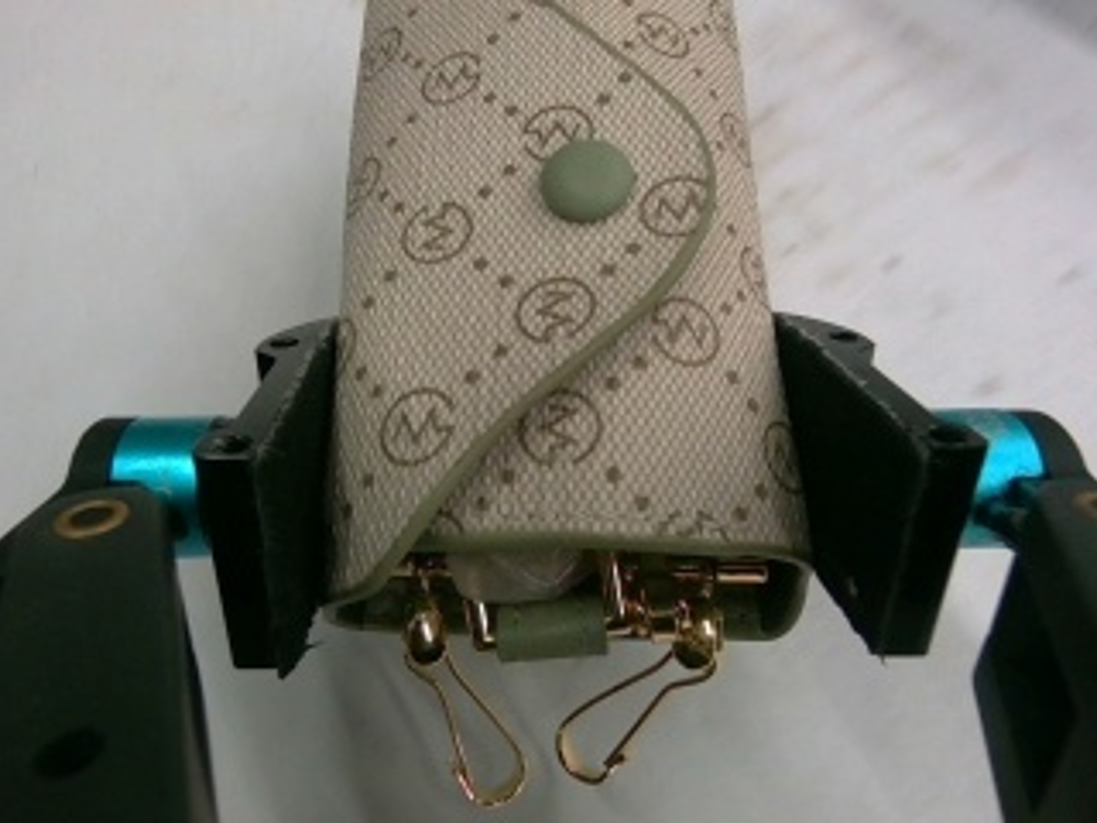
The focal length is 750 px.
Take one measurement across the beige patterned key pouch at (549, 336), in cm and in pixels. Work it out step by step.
Actual span ≈ 5.6 cm
Edges: (341, 336), (773, 336)
Span in pixels = 773 − 341 = 432 px
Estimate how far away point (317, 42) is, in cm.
18.4
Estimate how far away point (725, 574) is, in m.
0.09
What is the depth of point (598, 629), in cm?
8.7
